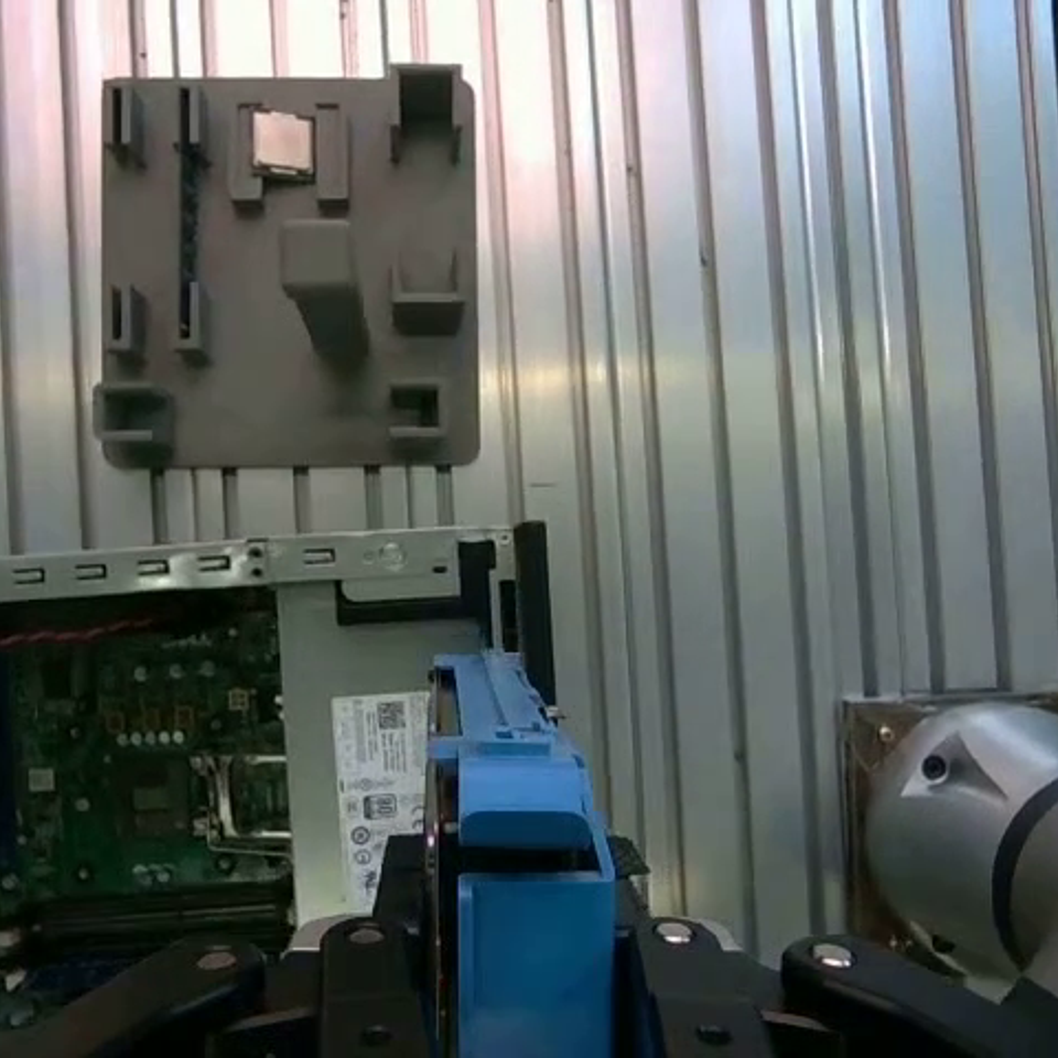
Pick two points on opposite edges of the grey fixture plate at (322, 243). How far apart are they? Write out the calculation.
Physical size ~ 21.7 cm
Opposite edges: (281, 80), (287, 465)
Size in the image = sqrt((287 - 281)**2 + (465 - 80)**2) = 385 px
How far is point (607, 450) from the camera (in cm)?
49.5
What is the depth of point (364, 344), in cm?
47.8
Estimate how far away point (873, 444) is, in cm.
50.1
